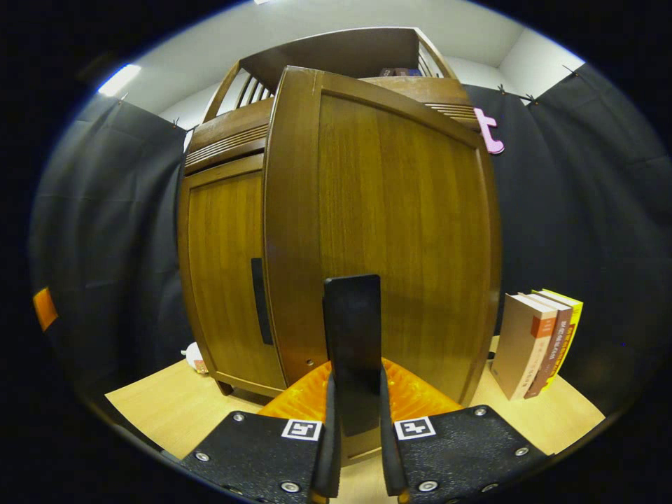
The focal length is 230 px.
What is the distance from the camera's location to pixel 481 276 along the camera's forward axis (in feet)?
0.859

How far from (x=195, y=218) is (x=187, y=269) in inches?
4.58

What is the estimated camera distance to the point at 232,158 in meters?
0.361

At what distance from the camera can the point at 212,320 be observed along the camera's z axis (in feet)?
1.258

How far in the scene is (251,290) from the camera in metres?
0.353

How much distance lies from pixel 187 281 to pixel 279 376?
285mm

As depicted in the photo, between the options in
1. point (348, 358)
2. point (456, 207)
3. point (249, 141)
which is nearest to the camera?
point (348, 358)

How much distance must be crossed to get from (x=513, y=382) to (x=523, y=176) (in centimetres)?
95.5

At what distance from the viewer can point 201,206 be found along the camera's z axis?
0.375m

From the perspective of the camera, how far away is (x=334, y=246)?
17.6cm

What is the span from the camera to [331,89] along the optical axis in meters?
0.162

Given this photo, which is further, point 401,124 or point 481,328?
point 481,328

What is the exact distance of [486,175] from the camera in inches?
10.15

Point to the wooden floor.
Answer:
[165, 414]

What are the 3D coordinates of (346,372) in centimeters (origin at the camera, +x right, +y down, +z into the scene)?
(0.5, 8.2, 11.8)

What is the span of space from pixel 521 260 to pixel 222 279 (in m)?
1.059

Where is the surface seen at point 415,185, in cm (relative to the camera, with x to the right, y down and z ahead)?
(8.1, -8.0, 21.3)

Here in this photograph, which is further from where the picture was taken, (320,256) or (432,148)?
(432,148)
